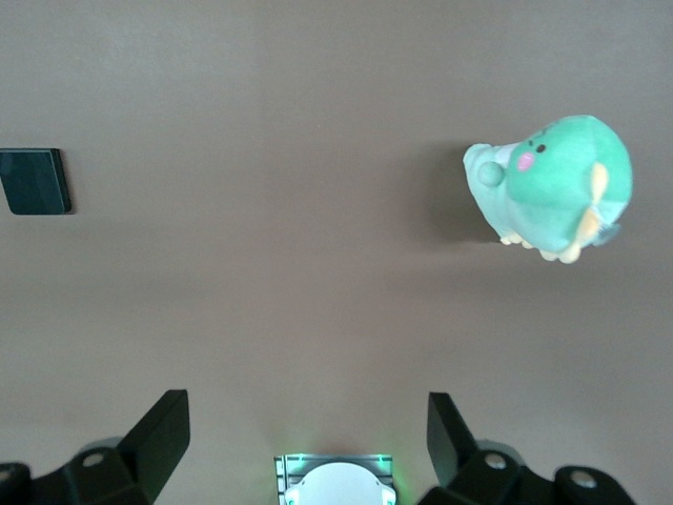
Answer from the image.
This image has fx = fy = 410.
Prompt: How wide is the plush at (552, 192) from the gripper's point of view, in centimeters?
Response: 16.5 centimeters

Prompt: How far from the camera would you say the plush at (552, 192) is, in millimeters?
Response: 355 millimeters

